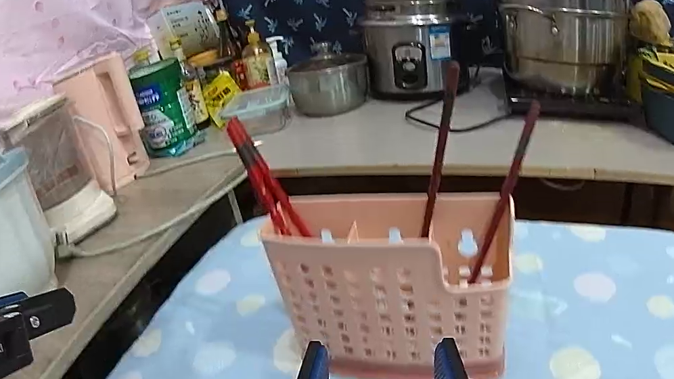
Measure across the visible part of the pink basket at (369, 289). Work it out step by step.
True span ~ 17.7 cm
Edge pixels: (279, 287), (508, 287)
Span in the image = 508 - 279 = 229 px
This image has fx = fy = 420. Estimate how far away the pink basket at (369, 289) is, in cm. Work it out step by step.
Depth = focal length * true span / span in the image = 420 * 17.7 / 229 = 32.5 cm
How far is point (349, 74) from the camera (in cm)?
84.9
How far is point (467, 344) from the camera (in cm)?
32.2
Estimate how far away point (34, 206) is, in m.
0.376
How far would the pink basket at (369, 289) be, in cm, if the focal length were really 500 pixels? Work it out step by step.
Depth = focal length * true span / span in the image = 500 * 17.7 / 229 = 38.6 cm
